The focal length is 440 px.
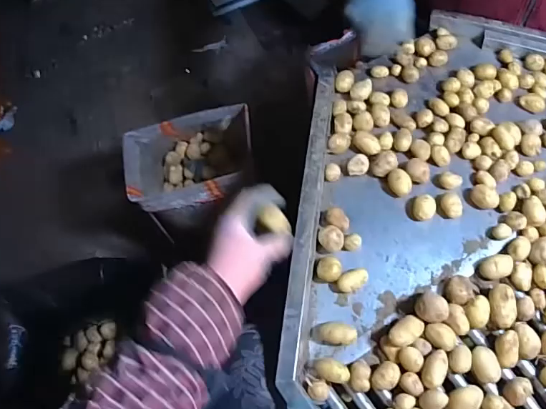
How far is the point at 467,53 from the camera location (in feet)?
2.58

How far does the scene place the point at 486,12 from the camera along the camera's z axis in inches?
29.02

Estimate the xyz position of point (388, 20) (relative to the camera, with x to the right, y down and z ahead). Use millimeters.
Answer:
(173, -286, 622)

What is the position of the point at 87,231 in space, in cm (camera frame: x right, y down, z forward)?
(-71.0, 10.1, 157.3)

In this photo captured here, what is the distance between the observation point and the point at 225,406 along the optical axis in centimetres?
53.7

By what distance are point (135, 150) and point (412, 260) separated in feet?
2.26

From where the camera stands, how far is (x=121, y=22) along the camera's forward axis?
6.462ft

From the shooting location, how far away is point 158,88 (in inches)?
70.42

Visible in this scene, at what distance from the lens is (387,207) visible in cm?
65.9

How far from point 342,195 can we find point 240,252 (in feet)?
0.91

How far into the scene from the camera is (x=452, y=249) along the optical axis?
0.61 meters

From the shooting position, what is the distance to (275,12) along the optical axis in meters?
1.91

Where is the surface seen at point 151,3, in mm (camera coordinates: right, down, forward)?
(-632, -996, 1988)

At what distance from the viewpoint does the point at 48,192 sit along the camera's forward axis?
1.57 meters
